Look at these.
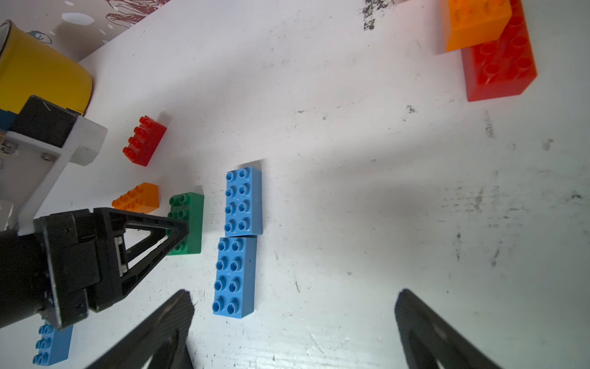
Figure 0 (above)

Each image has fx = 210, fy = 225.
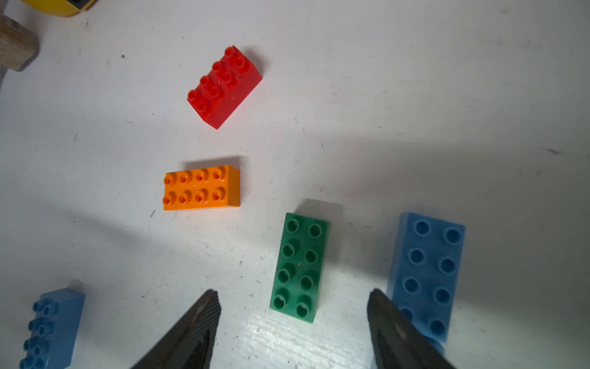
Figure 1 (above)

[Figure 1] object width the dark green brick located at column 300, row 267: 3.2 cm
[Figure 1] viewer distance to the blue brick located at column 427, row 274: 12.4 cm
